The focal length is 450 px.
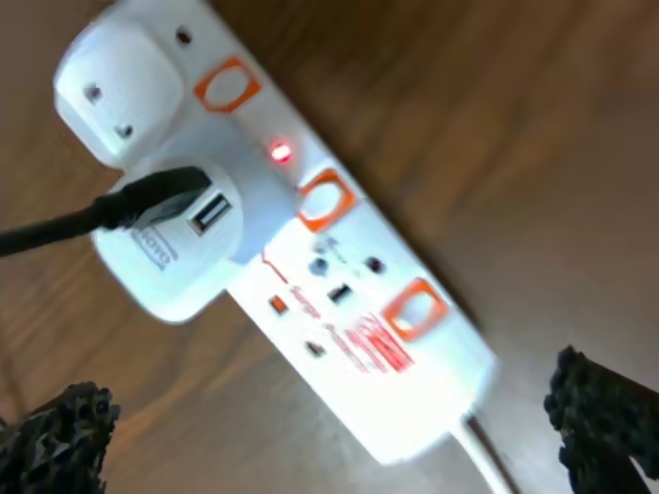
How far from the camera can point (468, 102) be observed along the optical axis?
0.590 feet

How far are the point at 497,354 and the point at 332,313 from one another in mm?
79

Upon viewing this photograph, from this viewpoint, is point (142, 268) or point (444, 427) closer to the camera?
point (142, 268)

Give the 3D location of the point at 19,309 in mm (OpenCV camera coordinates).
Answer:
(-159, 32, 221)

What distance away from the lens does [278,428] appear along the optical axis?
0.714 ft

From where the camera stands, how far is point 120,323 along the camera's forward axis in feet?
0.708

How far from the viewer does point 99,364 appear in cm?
22.2

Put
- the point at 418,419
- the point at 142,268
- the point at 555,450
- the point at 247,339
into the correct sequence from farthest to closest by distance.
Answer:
the point at 247,339 > the point at 418,419 > the point at 142,268 > the point at 555,450

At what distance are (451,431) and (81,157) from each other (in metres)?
0.208

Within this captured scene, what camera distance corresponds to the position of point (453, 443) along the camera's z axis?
20.9cm

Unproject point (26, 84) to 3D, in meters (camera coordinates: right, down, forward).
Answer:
(-0.140, -0.075, 0.198)

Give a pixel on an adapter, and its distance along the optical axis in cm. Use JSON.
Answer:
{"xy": [172, 249], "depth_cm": 14.0}

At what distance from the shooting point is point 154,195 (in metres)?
0.109

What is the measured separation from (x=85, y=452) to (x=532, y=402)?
0.181 meters

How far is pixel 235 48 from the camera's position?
0.164 meters

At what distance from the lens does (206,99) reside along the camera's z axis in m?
0.162

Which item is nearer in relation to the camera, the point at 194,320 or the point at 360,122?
the point at 360,122

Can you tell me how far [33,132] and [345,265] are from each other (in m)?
0.160
